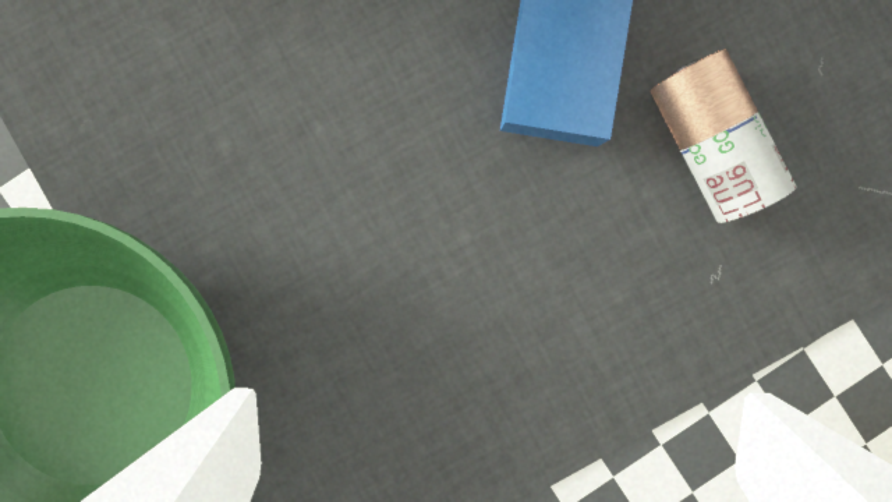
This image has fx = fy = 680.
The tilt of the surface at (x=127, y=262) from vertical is 38 degrees.
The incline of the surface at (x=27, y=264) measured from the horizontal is 49 degrees.
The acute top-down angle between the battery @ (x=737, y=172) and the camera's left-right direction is 62 degrees.
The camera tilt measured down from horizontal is 89 degrees.
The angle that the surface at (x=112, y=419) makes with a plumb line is 90 degrees.
